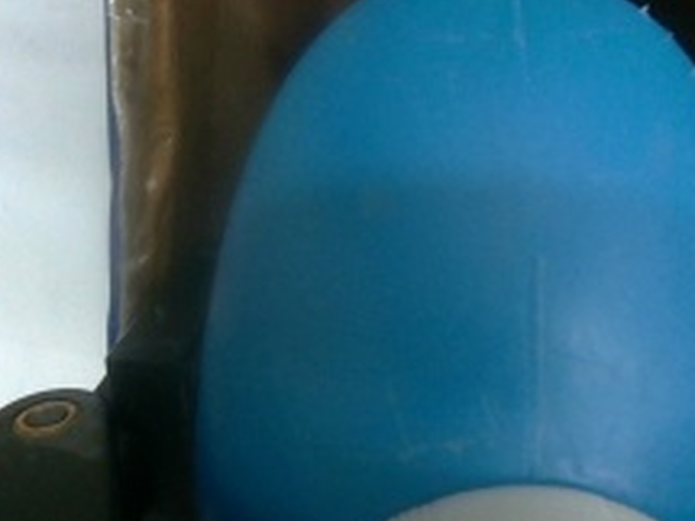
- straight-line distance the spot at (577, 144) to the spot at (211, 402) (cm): 5
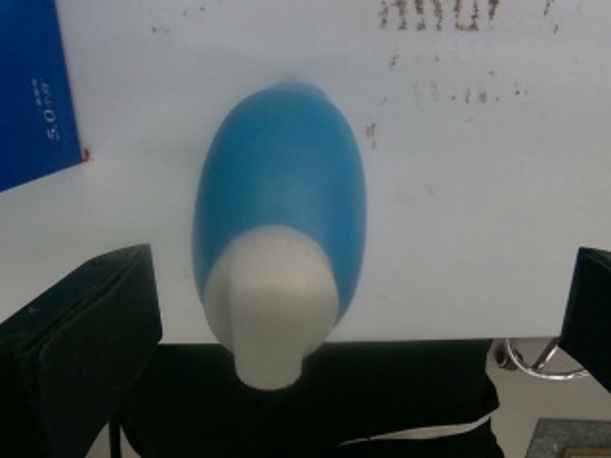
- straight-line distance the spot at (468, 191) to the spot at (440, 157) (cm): 3
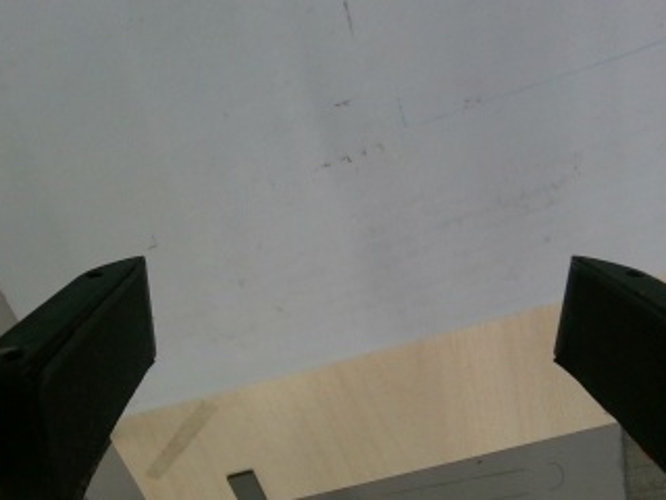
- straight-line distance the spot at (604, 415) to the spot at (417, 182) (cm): 22
